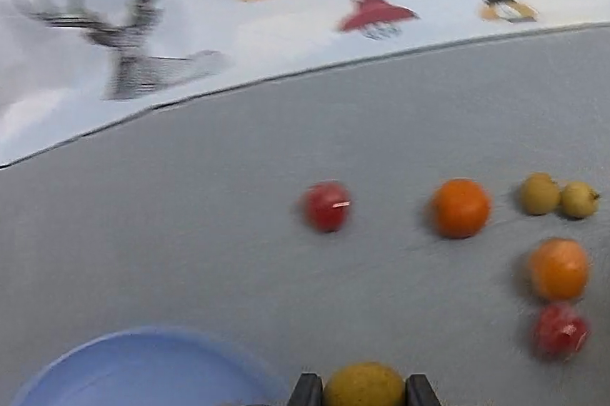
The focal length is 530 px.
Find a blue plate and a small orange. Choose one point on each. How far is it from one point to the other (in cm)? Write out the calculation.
Blue plate: pixel (176, 376), depth ≈ 28.2 cm
Small orange: pixel (461, 205), depth ≈ 33.2 cm
Difference in the image plane ≈ 19.5 cm
Depth difference = 33.2 - 28.2 = 5.0 cm
Total distance = √(difference in the image plane² + depth difference²) = √(19.5² + 5.0²) = 20.1 cm
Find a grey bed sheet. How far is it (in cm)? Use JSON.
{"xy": [160, 218], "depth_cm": 36.9}
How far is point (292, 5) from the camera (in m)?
0.497
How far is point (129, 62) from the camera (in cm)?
47.6
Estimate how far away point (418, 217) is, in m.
0.359
